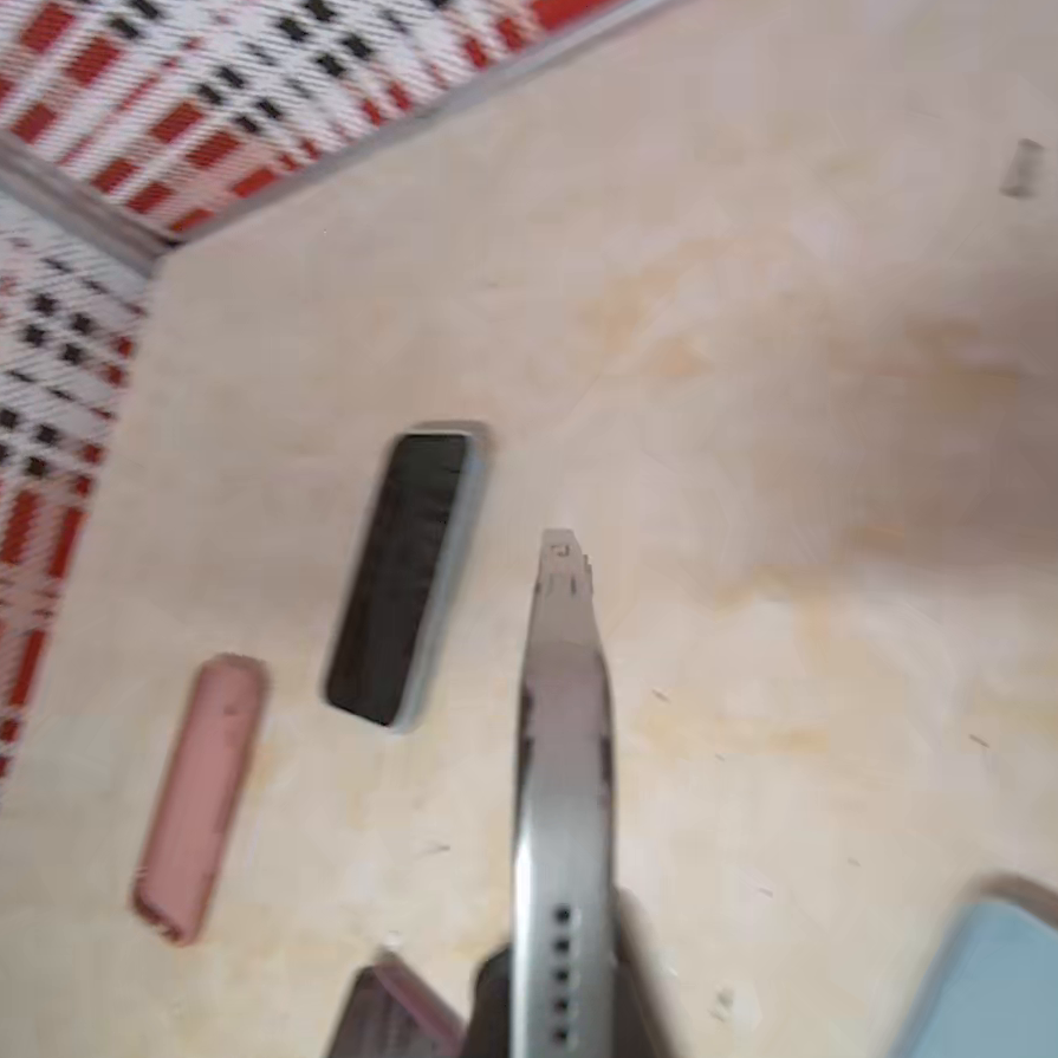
To reach the pink case near (207, 766), does the phone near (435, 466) need to go left or right, judging by the image?
left
On the screen, which way vertically is the phone from the pink case near (207, 766)? Up or down?
up
